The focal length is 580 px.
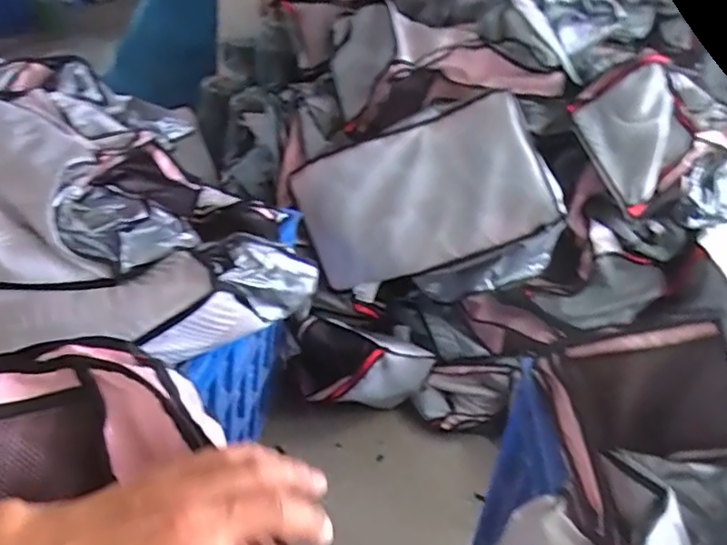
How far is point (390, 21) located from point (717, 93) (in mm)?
1394

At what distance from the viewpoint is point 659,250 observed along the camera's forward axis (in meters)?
1.440

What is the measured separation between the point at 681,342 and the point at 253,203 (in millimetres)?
788

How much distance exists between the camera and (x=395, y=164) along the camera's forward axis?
139.0 centimetres

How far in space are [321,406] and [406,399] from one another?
236 millimetres

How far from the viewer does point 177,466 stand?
350mm

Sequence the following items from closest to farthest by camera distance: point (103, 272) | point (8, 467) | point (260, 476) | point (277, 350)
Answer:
point (260, 476), point (8, 467), point (103, 272), point (277, 350)

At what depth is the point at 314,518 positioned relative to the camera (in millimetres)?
354

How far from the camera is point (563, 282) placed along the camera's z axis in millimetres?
1430

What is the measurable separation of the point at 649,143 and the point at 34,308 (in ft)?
4.227

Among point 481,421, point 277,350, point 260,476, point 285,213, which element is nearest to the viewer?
point 260,476

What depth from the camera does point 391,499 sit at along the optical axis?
126.2cm

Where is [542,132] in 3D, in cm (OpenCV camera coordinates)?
(48.6, -38.0, 157.6)

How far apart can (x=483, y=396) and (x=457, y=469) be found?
0.706 ft

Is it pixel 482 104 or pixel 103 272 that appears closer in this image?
pixel 103 272

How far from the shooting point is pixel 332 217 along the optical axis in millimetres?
1391

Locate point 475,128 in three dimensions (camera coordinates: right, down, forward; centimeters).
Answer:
(26.3, -33.8, 136.5)

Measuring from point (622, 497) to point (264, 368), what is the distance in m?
0.796

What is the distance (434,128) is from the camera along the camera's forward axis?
1418mm

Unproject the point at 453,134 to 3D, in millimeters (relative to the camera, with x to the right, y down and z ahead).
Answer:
(216, -329, 1392)

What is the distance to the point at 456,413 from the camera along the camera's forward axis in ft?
4.786

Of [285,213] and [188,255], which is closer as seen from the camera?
[188,255]

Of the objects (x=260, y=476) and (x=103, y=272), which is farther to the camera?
(x=103, y=272)
